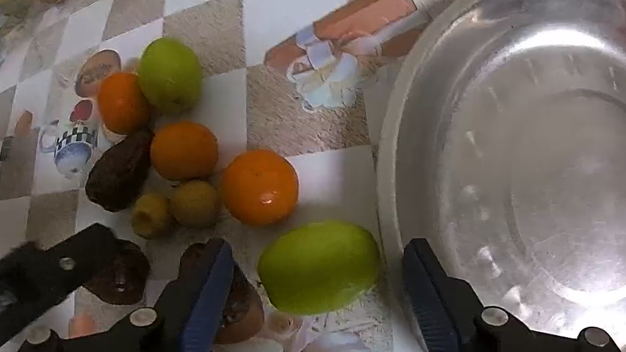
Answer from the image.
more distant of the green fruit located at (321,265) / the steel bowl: the steel bowl
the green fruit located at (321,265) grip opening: 4.8 centimetres
